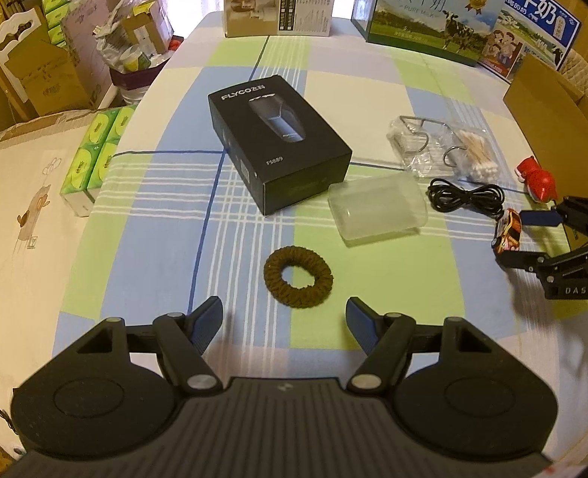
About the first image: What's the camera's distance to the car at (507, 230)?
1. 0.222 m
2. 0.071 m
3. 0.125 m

1. 0.222 m

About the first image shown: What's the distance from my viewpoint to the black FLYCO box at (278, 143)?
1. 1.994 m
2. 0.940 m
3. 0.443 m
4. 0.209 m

4. 0.209 m

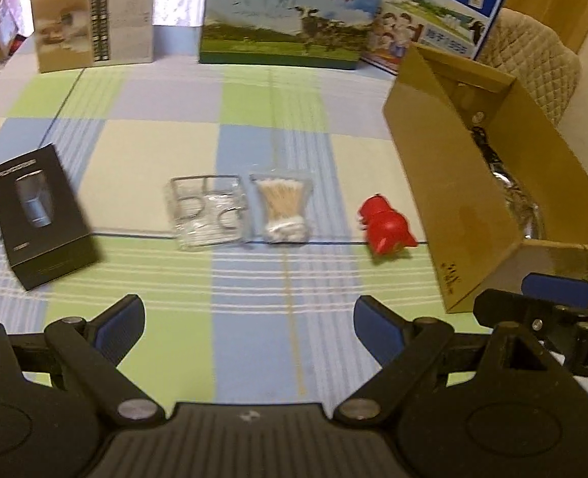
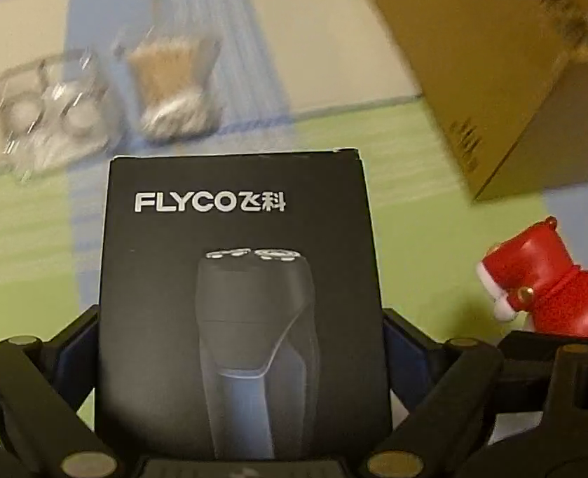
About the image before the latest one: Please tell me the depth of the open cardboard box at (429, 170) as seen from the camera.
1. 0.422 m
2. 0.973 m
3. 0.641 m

1. 0.422 m

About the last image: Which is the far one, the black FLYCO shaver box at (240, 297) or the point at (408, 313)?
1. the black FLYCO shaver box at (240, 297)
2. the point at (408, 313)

2. the point at (408, 313)

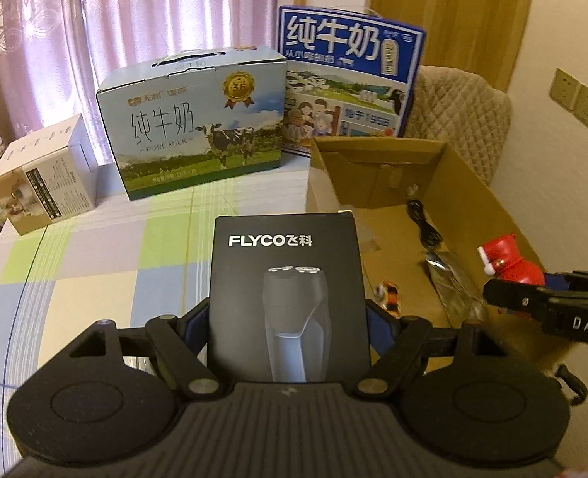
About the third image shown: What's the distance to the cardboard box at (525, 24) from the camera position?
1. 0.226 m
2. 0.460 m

1. 0.226 m

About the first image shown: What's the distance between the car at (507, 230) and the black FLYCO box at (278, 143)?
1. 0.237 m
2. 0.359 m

1. 0.237 m

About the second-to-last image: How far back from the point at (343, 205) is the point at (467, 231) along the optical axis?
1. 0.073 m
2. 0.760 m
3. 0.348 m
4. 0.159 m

4. 0.159 m

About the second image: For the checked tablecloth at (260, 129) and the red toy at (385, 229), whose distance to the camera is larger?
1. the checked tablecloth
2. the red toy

1. the checked tablecloth

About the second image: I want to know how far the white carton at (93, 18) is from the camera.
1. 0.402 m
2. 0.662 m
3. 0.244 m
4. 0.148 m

1. 0.402 m

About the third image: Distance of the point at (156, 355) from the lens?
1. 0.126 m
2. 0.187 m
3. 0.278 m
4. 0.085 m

1. 0.126 m

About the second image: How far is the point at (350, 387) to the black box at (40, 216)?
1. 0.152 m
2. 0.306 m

2. 0.306 m

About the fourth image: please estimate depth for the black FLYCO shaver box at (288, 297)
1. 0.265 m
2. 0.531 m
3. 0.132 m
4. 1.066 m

3. 0.132 m

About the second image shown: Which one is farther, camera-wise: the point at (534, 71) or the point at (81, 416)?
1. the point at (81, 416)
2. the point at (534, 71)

2. the point at (534, 71)

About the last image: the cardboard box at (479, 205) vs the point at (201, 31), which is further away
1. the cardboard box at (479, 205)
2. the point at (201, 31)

2. the point at (201, 31)

